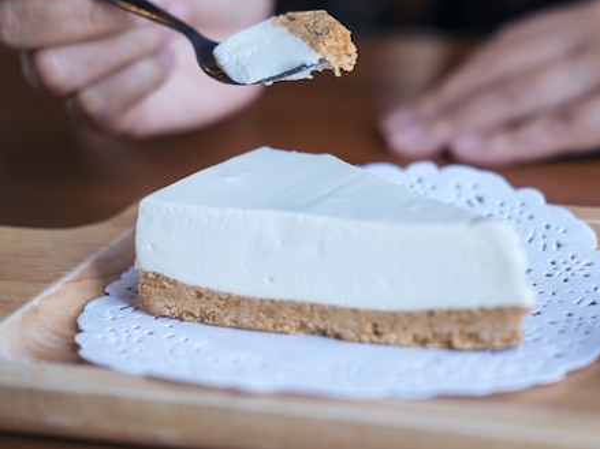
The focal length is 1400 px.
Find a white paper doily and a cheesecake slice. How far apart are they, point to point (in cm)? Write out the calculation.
White paper doily: pixel (392, 371), depth ≈ 32.6 cm
Cheesecake slice: pixel (330, 257), depth ≈ 35.0 cm
Gap across the image ≈ 3.0 cm
Depth gap = 35.0 - 32.6 = 2.4 cm
Straight-line distance = sqrt(gap across the image^2 + depth gap^2) = sqrt(3.0^2 + 2.4^2) = 3.8 cm
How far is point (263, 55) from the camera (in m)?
0.370
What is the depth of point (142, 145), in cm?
50.3
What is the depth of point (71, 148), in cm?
50.4
